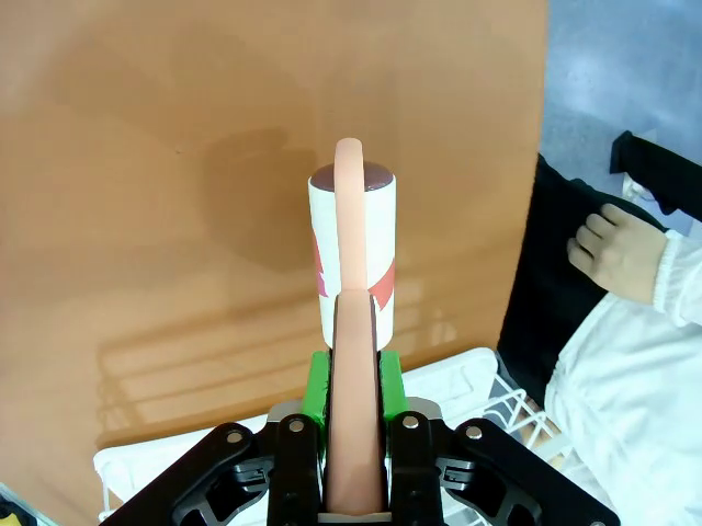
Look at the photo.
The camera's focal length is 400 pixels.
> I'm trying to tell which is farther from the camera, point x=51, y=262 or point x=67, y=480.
point x=67, y=480
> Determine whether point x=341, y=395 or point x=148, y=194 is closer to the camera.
point x=341, y=395
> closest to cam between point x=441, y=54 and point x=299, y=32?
point x=299, y=32
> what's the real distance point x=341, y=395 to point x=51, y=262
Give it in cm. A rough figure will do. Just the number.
20
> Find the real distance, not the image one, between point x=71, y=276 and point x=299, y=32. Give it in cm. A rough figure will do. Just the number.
20
